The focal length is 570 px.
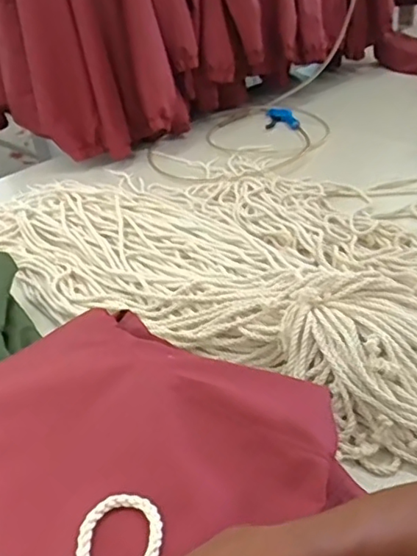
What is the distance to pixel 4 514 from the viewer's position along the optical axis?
38.0cm

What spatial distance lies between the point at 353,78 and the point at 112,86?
0.97m

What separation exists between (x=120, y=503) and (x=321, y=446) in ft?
0.51

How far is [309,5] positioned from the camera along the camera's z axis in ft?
5.24

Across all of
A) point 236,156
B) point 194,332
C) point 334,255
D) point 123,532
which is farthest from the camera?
point 236,156

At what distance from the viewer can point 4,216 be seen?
107.9 centimetres

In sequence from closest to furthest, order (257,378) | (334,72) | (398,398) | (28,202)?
(257,378) → (398,398) → (28,202) → (334,72)

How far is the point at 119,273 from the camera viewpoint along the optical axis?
0.88 meters

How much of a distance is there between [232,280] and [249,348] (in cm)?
12.8

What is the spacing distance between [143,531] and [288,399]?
0.522 feet

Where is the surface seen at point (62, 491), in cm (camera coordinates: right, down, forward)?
(-10.3, 15.1, 39.0)

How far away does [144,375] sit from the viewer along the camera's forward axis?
477 mm

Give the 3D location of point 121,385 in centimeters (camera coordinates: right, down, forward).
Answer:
(-7.2, 9.0, 46.7)

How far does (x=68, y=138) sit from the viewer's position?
131.5cm

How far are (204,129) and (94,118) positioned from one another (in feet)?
1.04

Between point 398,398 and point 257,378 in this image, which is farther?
point 398,398

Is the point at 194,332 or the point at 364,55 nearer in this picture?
the point at 194,332

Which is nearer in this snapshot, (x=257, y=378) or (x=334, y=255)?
(x=257, y=378)

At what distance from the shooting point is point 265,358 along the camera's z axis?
702 mm

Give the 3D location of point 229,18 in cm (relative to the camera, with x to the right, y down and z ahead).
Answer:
(5.1, -62.0, 142.3)

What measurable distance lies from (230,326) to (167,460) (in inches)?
12.91

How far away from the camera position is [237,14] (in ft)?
4.70

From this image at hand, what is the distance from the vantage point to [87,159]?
4.439 ft
